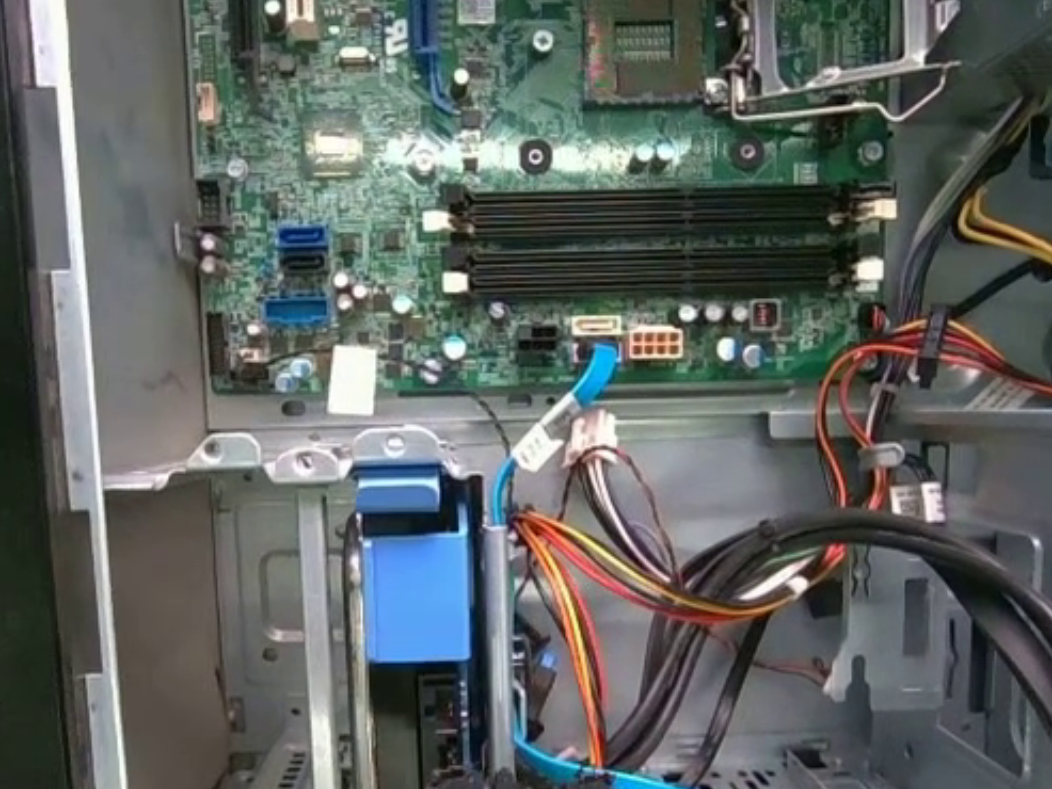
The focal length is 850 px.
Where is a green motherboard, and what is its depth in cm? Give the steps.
Pixel: (470, 182)
Edges: (199, 188), (871, 188)
Span in the image = 871 - 199 = 672 px
True span ≈ 23.4 cm
Depth = focal length · true span / span in the image = 850 · 23.4 / 672 = 29.6 cm
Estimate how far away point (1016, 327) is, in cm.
31.6
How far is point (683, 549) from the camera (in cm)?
32.6
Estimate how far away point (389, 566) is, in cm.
17.2
